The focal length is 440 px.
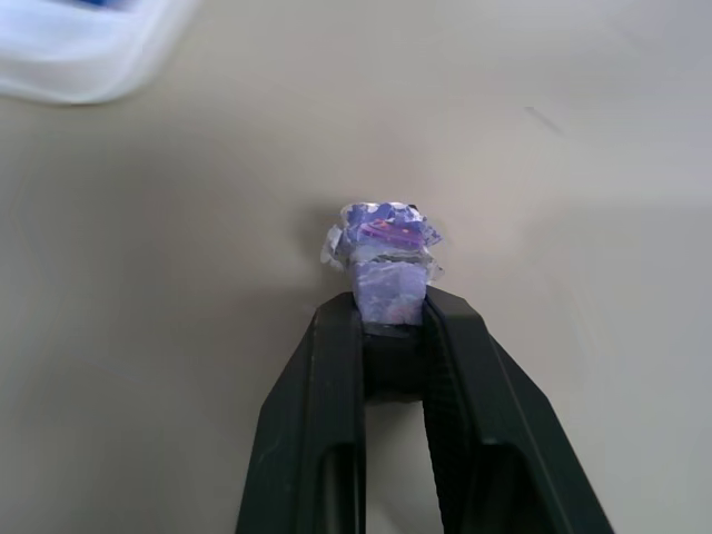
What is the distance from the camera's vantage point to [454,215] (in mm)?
121

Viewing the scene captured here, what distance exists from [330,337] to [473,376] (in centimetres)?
2.3

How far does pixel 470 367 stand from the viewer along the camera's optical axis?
6.5cm

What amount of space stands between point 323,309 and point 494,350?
0.03 metres

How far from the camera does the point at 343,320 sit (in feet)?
0.25

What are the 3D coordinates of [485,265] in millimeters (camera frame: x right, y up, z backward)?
(36, 0, -116)

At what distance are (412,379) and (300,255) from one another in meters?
0.05

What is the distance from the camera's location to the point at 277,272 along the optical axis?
0.11 metres

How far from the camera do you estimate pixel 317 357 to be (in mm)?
67

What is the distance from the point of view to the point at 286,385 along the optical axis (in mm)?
66

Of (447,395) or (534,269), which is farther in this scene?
(534,269)

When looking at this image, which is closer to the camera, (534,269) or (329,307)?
(329,307)

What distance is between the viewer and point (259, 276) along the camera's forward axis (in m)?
0.11

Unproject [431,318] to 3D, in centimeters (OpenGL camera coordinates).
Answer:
(1.4, -0.9, -7.8)

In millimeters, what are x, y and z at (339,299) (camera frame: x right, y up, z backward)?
(-2, -7, -89)

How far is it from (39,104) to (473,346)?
0.463 feet

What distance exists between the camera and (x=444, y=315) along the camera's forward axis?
76 mm

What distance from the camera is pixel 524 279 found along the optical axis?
0.11 m

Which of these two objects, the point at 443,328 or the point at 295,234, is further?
the point at 295,234

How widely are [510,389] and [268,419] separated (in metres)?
0.04
